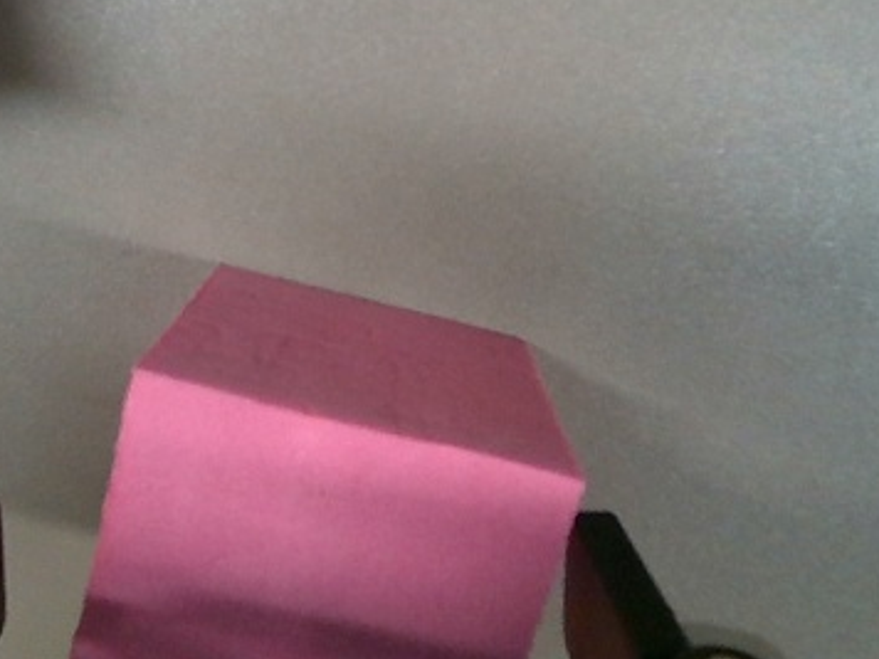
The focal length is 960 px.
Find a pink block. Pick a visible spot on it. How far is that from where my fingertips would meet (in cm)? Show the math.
Where the fingertips would meet: at (286, 559), depth: about 16.4 cm
Pink block: at (346, 484), depth: about 12.3 cm
Ahead = object depth - fingertip depth = 12.3 - 16.4 = -4.1 cm
Right of the fingertips: about 1.0 cm
Down from the fingertips: about -2.5 cm
Total distance = sqrt(ahead^2 + right^2 + down^2) = sqrt((-4.1)^2 + 1.0^2 + (-2.5)^2) = 4.9 cm
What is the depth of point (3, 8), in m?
0.175
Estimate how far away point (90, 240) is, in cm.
18.2
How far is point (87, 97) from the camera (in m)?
0.177
